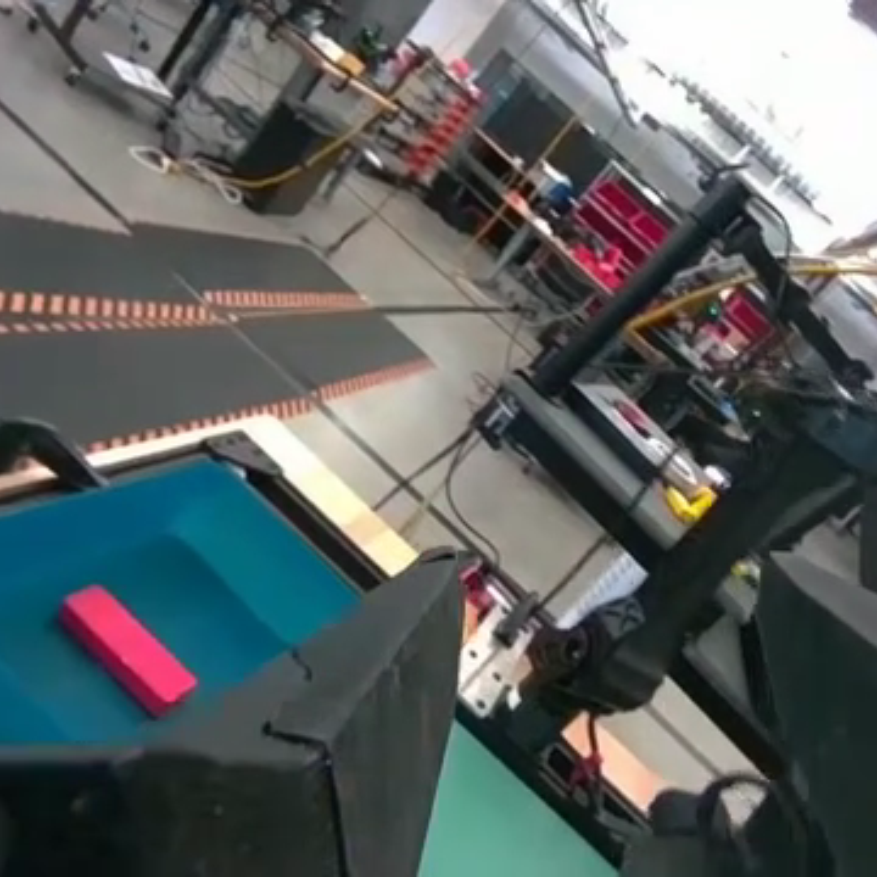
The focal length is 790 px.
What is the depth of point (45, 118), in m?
3.171
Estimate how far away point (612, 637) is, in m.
0.631
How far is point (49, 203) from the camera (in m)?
2.704
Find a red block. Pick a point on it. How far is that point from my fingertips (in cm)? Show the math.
Where the fingertips would meet: at (616, 584), depth ≈ 11.0 cm
Red block: at (123, 646), depth ≈ 47.5 cm
Forward = object depth - fingertip depth = 47.5 - 11.0 = 36.5 cm
Right of the fingertips ≈ -26.5 cm
Down from the fingertips ≈ 10.3 cm
Straight-line distance = sqrt(forward^2 + right^2 + down^2) = sqrt(36.5^2 + (-26.5)^2 + 10.3^2) = 46.3 cm
